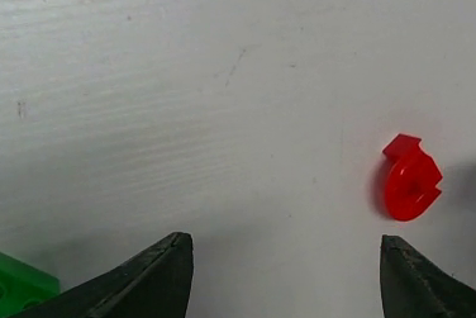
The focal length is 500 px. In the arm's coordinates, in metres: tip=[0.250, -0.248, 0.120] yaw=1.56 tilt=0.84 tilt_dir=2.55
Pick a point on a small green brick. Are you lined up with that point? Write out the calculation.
Small green brick: pixel (3, 285)
Where the gripper would land if lowered straight down: (178, 185)
Error right in the image: about -0.077 m
Error up in the image: about -0.029 m
Image right, in the arm's axes = (cos(yaw), sin(yaw)) = (cos(1.56), sin(1.56)) = (0.011, 1.000)
Image up, in the arm's axes = (-sin(yaw), cos(yaw)) = (-1.000, 0.011)
Move = error right * image right + error up * image up = -0.077 * (0.011, 1.000) + (-0.029) * (-1.000, 0.011) = (0.028, -0.077) m
New position = tip + move = (0.250, -0.248) + (0.028, -0.077) = (0.278, -0.325) m
Distance to move = sqrt(0.028^2 + (-0.077)^2) = 0.082 m
Lined up (within 0.02 m)? 0.082 >= 0.02, so no
